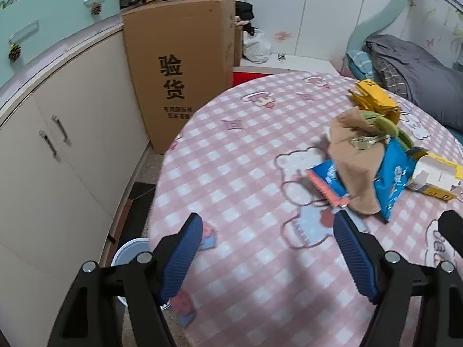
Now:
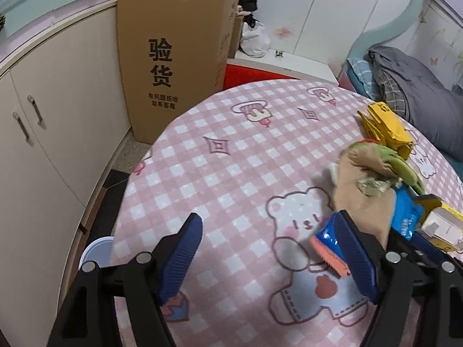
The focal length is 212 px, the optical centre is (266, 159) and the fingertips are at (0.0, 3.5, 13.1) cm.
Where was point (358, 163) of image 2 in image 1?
[347, 125]
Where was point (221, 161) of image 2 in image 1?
[237, 134]
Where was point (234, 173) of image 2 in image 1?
[248, 141]
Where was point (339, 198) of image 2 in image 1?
[333, 152]
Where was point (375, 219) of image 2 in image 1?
[364, 163]
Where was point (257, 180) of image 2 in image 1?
[266, 144]
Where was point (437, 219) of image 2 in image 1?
[425, 167]
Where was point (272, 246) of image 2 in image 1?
[281, 187]
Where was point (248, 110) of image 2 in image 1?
[255, 98]
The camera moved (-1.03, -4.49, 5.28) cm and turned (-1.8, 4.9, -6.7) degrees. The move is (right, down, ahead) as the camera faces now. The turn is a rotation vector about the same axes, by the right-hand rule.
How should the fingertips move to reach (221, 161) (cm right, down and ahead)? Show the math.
Same point in image 1: (237, 134)
Lens distortion: small
With the camera's turn undone = (237, 134) rotated by (1.8, -4.9, 6.7) degrees = (222, 122)
Parallax in y = 122 − 161 = -39 px
Pixels from centre = 122 − 159 = -37 px
Depth = (focal length × move down − pixels from centre × move ahead) ÷ parallax = (212 × (-4.49) − (-37) × 5.28) ÷ (-39) = (-951.88 − (-195.36)) ÷ (-39) = -756.52 ÷ (-39) = 19.4 cm
Right of the camera = (x − centre x) × depth ÷ focal length = (221 − 266) × 19.4 ÷ 212 = -4.1 cm
Down from the camera = (y − centre y) × depth ÷ focal length = (161 − 159) × 19.4 ÷ 212 = 0.2 cm
Offset = (right, down, depth) − fingertips = (-4.1, 0.2, 19.4) − (0.0, 3.5, 13.1) = (-4.1, -3.3, 6.3) cm
If I closed now, would that point be between the fingertips? no
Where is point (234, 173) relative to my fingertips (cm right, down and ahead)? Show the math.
Same point in image 1: (248, 141)
Lens distortion: small
With the camera's turn undone = (248, 141) rotated by (1.8, -4.9, 6.7) degrees = (232, 131)
Parallax in y = 131 − 173 = -42 px
Pixels from centre = 131 − 159 = -28 px
Depth = (focal length × move down − pixels from centre × move ahead) ÷ parallax = (212 × (-4.49) − (-28) × 5.28) ÷ (-42) = (-951.88 − (-147.84)) ÷ (-42) = -804.04 ÷ (-42) = 19.1 cm
Right of the camera = (x − centre x) × depth ÷ focal length = (234 − 266) × 19.1 ÷ 212 = -2.9 cm
Down from the camera = (y − centre y) × depth ÷ focal length = (173 − 159) × 19.1 ÷ 212 = 1.3 cm
Offset = (right, down, depth) − fingertips = (-2.9, 1.3, 19.1) − (0.0, 3.5, 13.1) = (-2.9, -2.2, 6.0) cm
If I closed now, would that point be between the fingertips? no
